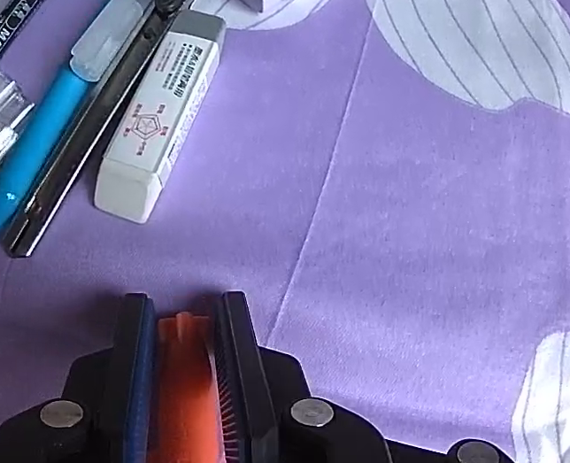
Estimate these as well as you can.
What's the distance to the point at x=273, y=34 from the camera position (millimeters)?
162 mm
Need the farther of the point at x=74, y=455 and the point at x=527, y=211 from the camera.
The point at x=527, y=211
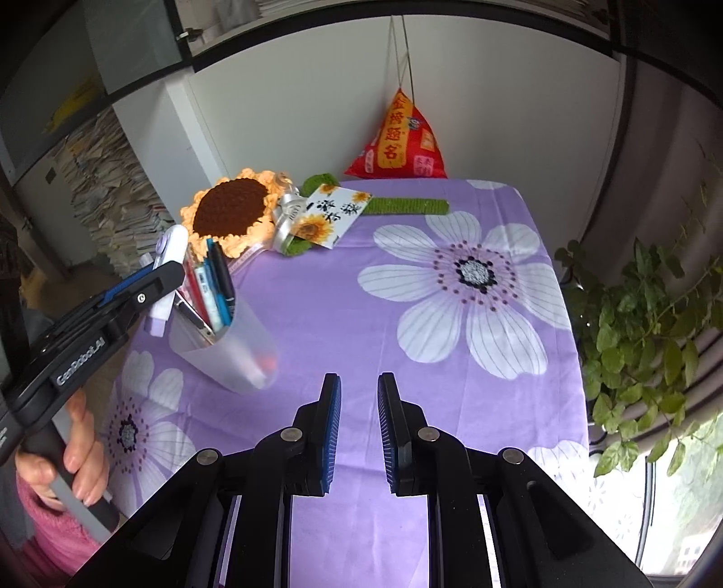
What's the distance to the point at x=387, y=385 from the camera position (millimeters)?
109 mm
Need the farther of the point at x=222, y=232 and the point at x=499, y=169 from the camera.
The point at x=499, y=169
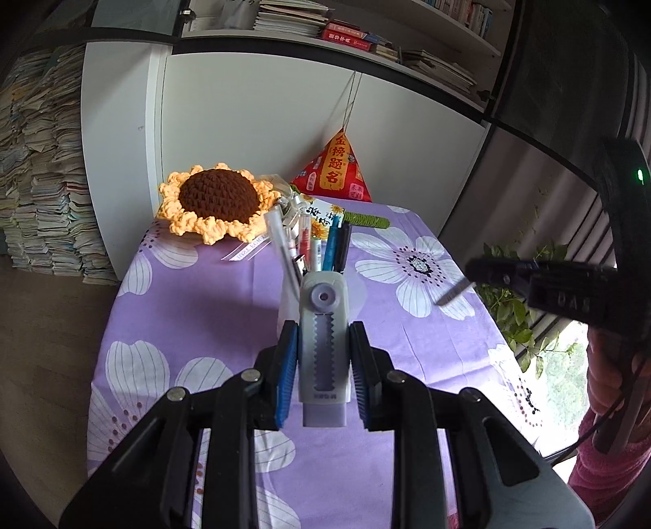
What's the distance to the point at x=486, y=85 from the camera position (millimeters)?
606 mm
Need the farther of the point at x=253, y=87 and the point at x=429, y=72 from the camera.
The point at x=429, y=72
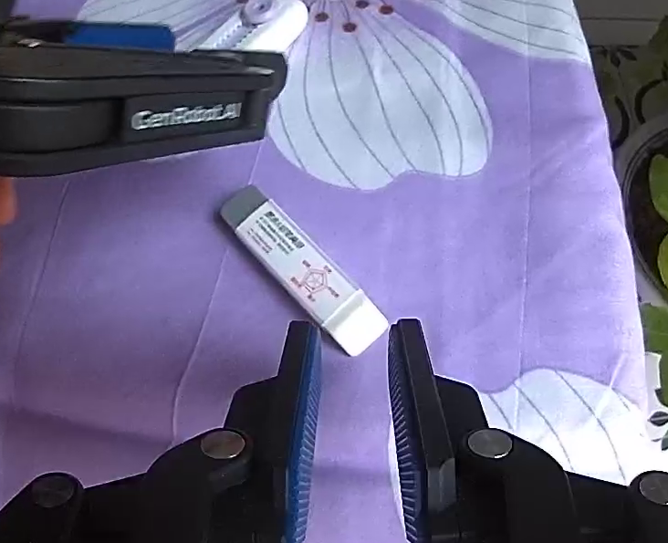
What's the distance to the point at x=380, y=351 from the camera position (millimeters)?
166 mm
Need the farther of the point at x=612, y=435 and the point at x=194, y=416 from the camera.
The point at x=194, y=416
